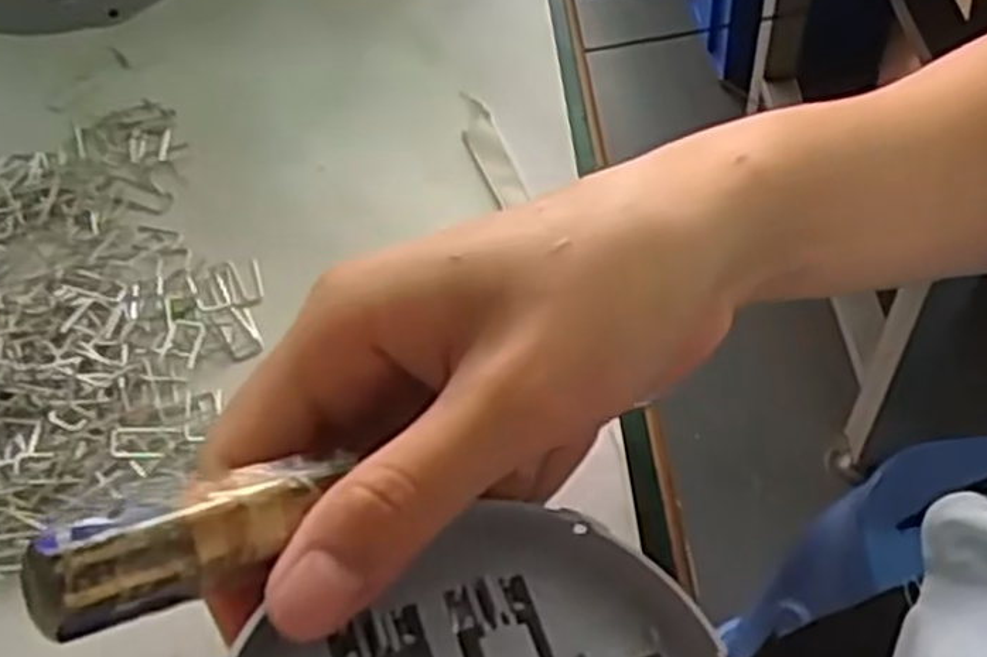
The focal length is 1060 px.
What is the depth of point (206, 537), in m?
0.181
